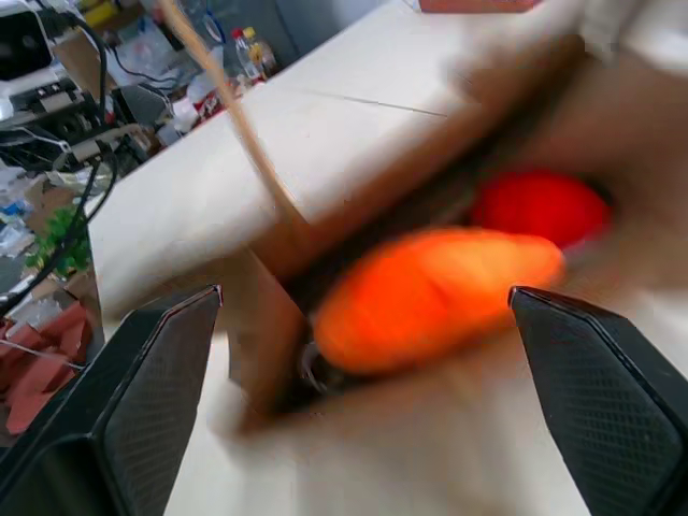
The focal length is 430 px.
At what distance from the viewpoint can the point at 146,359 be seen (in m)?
0.065

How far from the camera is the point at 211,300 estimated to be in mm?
96

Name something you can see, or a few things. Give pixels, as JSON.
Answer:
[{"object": "orange plush toy", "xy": [430, 297]}, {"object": "red plush toy", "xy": [539, 208]}]

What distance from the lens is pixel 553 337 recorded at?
0.084 meters

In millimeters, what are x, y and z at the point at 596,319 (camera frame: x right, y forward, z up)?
(45, 73, -11)

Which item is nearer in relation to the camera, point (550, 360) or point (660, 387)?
point (660, 387)

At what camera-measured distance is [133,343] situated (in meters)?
0.067

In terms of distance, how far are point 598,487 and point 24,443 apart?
8.7 centimetres

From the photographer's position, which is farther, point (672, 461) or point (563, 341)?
point (563, 341)

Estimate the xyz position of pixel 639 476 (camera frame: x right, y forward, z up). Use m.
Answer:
(0.044, 0.061, -0.032)

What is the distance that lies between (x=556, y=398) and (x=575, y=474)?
0.013m

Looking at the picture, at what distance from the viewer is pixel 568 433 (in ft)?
0.256

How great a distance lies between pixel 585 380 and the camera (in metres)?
0.072

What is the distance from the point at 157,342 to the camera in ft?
0.225

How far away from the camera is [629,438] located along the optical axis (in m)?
0.063

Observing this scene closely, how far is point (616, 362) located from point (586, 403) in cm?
1.2
